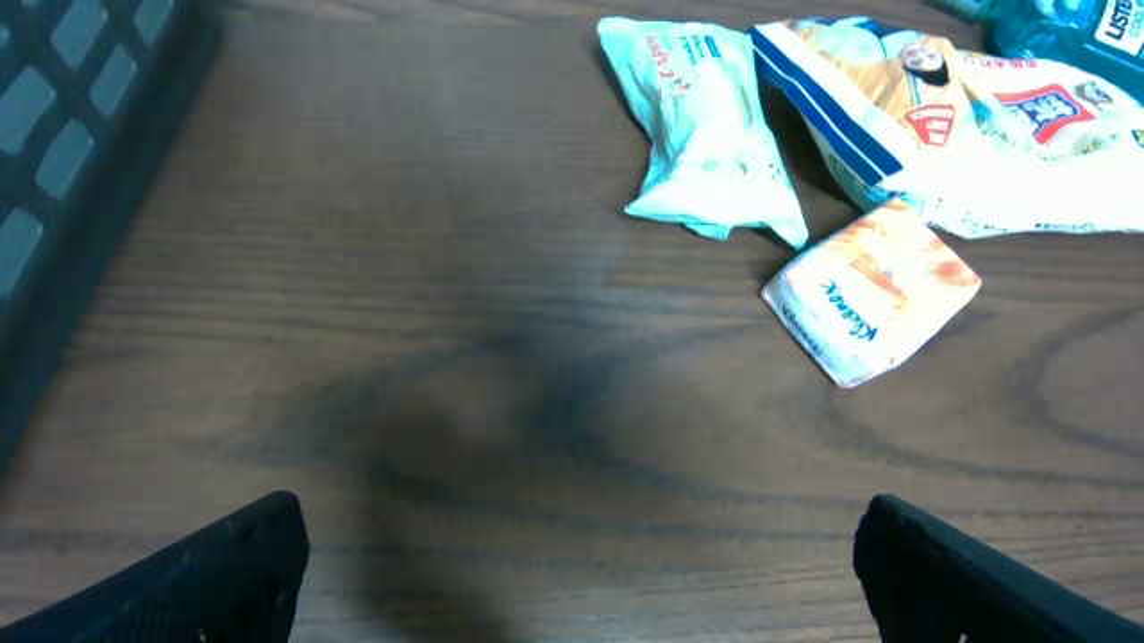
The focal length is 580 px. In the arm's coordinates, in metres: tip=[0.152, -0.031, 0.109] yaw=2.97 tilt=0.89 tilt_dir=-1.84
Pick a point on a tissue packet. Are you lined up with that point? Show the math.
Tissue packet: pixel (873, 292)
Going straight down, the gripper lands at: (533, 560)
Error right in the picture ~ 0.134 m
Error up in the picture ~ 0.101 m
Picture right, in the arm's axes = (cos(yaw), sin(yaw)) = (cos(2.97), sin(2.97)) = (-0.985, 0.171)
Picture up, in the arm's axes = (-sin(yaw), cos(yaw)) = (-0.171, -0.985)
Move = error right * picture right + error up * picture up = 0.134 * (-0.985, 0.171) + 0.101 * (-0.171, -0.985) = (-0.149, -0.077) m
Target = tip + move = (0.152, -0.031) + (-0.149, -0.077) = (0.003, -0.108) m
Length of the move = sqrt((-0.149)**2 + (-0.077)**2) = 0.168 m
Lined up (within 0.02 m)? 0.168 >= 0.02, so no
